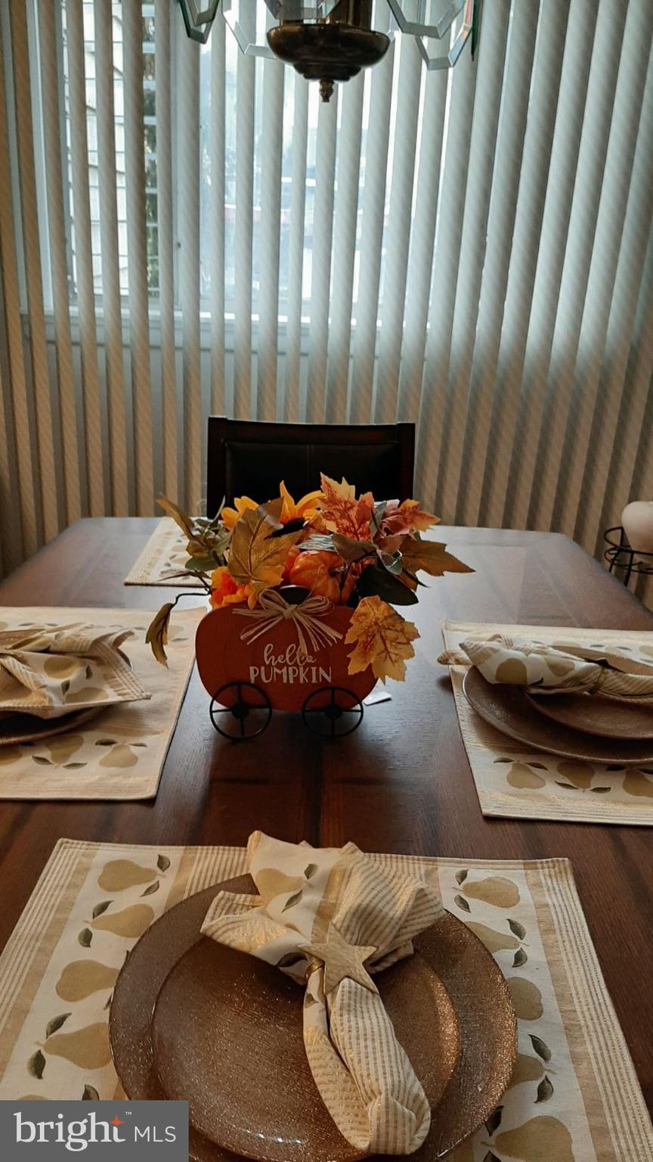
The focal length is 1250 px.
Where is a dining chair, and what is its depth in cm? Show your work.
Pixel: (304, 458)
Opposite edges: (207, 461), (414, 455)
Size in pixels = sqrt((414 - 207)^2 + (461 - 455)^2) = 207 px
Real size ≈ 39.0 cm
Distance from the camera = focal length * real size / size in pixels = 1250 * 39.0 / 207 = 235.5 cm
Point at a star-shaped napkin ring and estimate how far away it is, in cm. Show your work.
Pixel: (341, 960)
Opposite edges: (309, 944), (378, 990)
Size in pixels = sqrt((378 - 309)^2 + (990 - 944)^2) = 83 px
Real size ≈ 6.9 cm
Distance from the camera = focal length * real size / size in pixels = 1250 * 6.9 / 83 = 103.9 cm
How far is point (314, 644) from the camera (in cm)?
144.1
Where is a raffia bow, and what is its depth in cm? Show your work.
Pixel: (291, 613)
Opposite edges: (233, 611), (341, 635)
Size in pixels = sqrt((341 - 233)^2 + (635 - 611)^2) = 111 px
Real size ≈ 12.6 cm
Distance from the camera = focal length * real size / size in pixels = 1250 * 12.6 / 111 = 141.9 cm
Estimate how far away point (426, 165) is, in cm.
321.5
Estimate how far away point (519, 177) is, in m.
3.26
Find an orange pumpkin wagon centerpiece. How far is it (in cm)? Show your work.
Pixel: (304, 603)
Opposite edges: (203, 685), (419, 508)
Size in pixels = sqrt((419 - 203)^2 + (685 - 508)^2) = 279 px
Real size ≈ 32.0 cm
Distance from the camera = focal length * real size / size in pixels = 1250 * 32.0 / 279 = 143.4 cm
